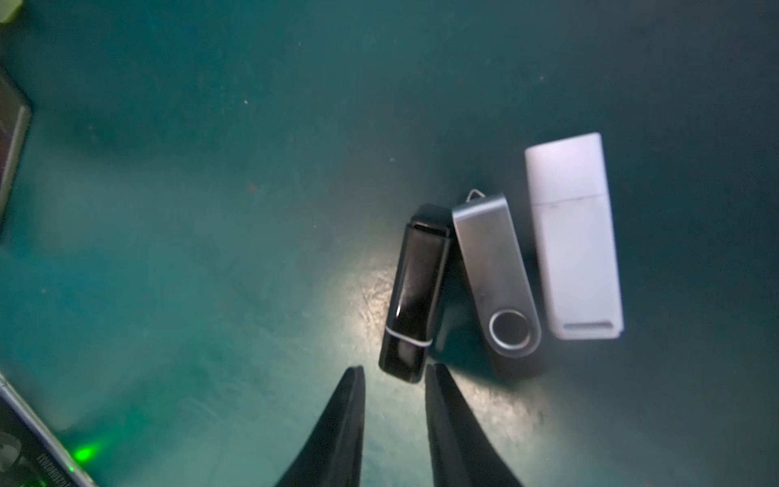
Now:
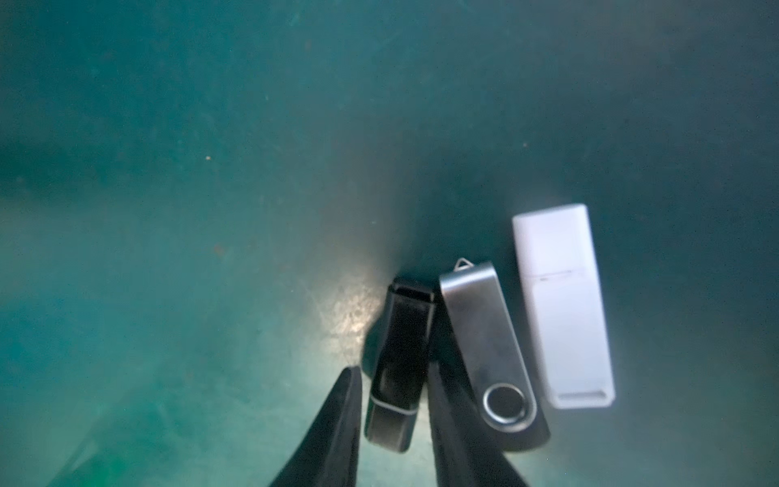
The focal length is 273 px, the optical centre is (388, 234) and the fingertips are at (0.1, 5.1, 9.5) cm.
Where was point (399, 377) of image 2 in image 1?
[412, 309]
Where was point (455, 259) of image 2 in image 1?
[468, 191]
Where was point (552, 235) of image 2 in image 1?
[564, 163]
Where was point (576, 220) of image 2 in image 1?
[589, 148]
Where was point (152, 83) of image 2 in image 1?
[200, 35]
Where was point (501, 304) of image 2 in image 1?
[510, 231]
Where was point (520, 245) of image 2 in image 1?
[532, 175]
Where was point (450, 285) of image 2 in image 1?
[462, 214]
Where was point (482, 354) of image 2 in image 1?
[489, 279]
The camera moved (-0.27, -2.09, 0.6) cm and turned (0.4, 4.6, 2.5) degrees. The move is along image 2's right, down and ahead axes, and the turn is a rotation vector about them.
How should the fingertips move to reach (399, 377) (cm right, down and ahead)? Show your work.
In image 1: (412, 309)
Lens distortion: small
Corrected for the turn = (412, 309) rotated by (-0.4, -4.6, -2.5) degrees = (393, 310)
Disparity in y = 310 − 377 = -67 px
Pixels from centre = 310 − 234 = 76 px
Depth = (focal length × move down − pixels from centre × move ahead) ÷ disparity = (273 × (-2.09) − 76 × 0.6) ÷ (-67) = (-570.57 − 45.6) ÷ (-67) = -616.17 ÷ (-67) = 9.2 cm
Right of the camera ≈ 0.4 cm
Down from the camera ≈ 4.5 cm
From the fingertips = (right, down, depth) − fingertips = (0.4, 4.5, 9.2) − (0.1, 5.1, 9.5) = (0.3, -0.6, -0.3) cm
Between the fingers? yes
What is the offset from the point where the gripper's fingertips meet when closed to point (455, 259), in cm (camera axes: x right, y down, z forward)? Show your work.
In image 1: (468, 191)
Lens distortion: small
Corrected for the turn = (468, 191) rotated by (-0.4, -4.6, -2.5) degrees = (443, 191)
Disparity in y = 191 − 259 = -68 px
Pixels from centre = 191 − 234 = -43 px
Depth = (focal length × move down − pixels from centre × move ahead) ÷ disparity = (273 × (-2.09) − (-43) × 0.6) ÷ (-68) = (-570.57 − (-25.8)) ÷ (-68) = -544.77 ÷ (-68) = 8.0 cm
Right of the camera = (x − centre x) × depth ÷ focal length = (455 − 388) × 8.0 ÷ 273 = 2.0 cm
Down from the camera = (y − centre y) × depth ÷ focal length = (259 − 234) × 8.0 ÷ 273 = 0.7 cm
From the fingertips = (right, down, depth) − fingertips = (2.0, 0.7, 8.0) − (0.1, 5.1, 9.5) = (1.9, -4.4, -1.5) cm
Between the fingers? no
